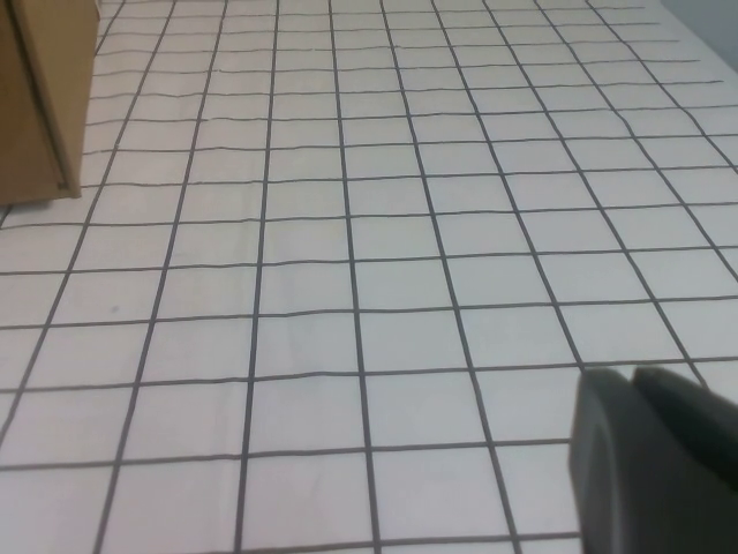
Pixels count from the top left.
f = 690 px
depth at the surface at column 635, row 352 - 30.5 cm
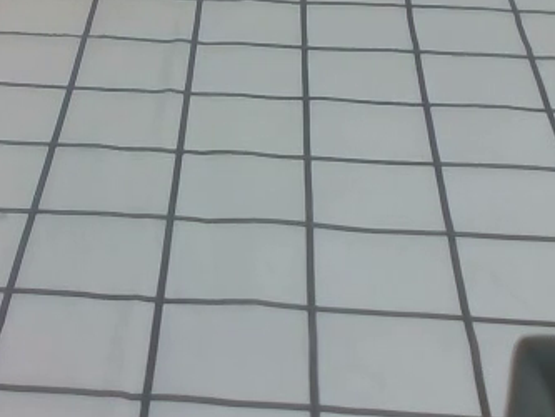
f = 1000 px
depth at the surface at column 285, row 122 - 38.6 cm
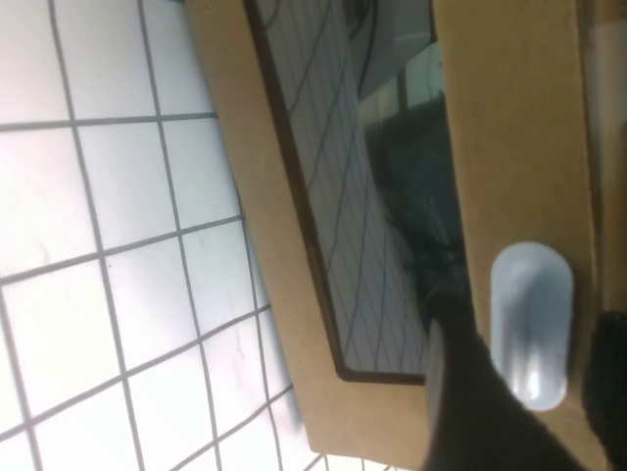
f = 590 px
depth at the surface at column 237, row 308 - 28.8 cm
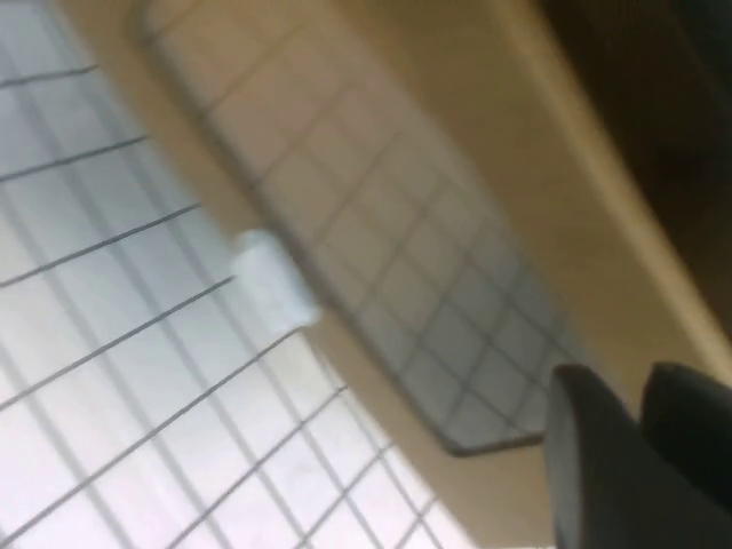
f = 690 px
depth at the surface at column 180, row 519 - 33.7 cm
